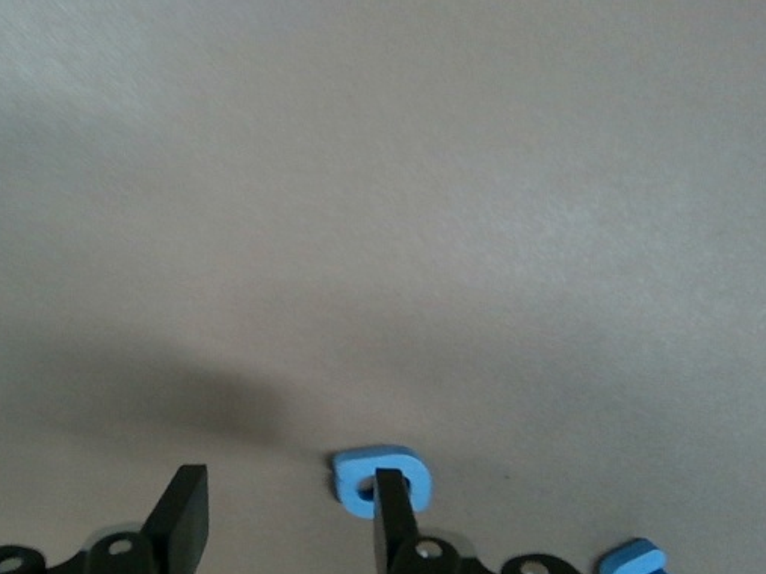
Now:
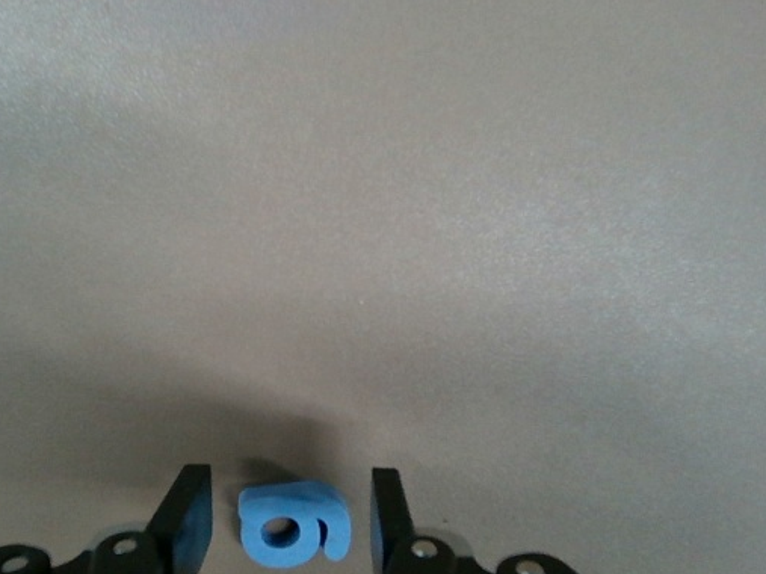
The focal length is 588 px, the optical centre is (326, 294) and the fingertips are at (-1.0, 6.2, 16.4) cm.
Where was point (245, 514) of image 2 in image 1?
[343, 473]
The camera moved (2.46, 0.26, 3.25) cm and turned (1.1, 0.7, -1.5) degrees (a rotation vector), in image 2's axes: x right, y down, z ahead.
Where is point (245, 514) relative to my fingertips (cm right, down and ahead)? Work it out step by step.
Match in image 1: (343, 473)
Lens distortion: small
Corrected for the turn = (343, 473) rotated by (-1.1, -0.7, 1.5) degrees = (331, 486)
Parallax in x = 331 - 245 = 86 px
Pixels from centre = 331 - 326 = 5 px
Depth = (focal length × move right - pixels from centre × move ahead) / parallax = (588 × 2.46 - 5 × 3.25) / 86 = (1446.48 - 16.25) / 86 = 1430.23 / 86 = 16.6 cm
Right of the camera = (x - centre x) × depth / focal length = (245 - 326) × 16.6 / 588 = -2.3 cm
Down from the camera = (y - centre y) × depth / focal length = (514 - 294) × 16.6 / 588 = 6.2 cm
From the fingertips = (right, down, depth) - fingertips = (-2.3, 6.2, 16.6) - (-1.0, 6.2, 16.4) = (-1.3, 0.0, 0.2) cm
Would closing now pinch that exact spot? yes
